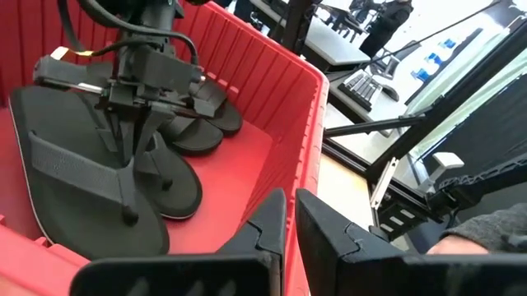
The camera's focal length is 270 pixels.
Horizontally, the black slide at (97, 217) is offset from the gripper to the left.
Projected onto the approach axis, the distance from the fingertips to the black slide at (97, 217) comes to 15.2 centimetres.
